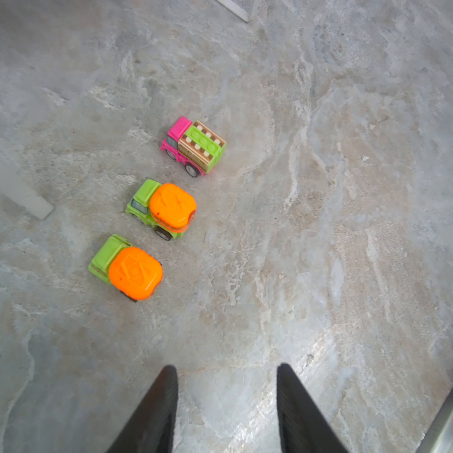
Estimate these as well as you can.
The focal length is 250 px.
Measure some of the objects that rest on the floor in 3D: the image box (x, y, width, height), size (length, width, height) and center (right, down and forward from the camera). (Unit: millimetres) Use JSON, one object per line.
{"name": "pink and green toy truck", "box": [160, 116, 66, 61], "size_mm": [45, 26, 34], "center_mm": [-27, -55, 207]}

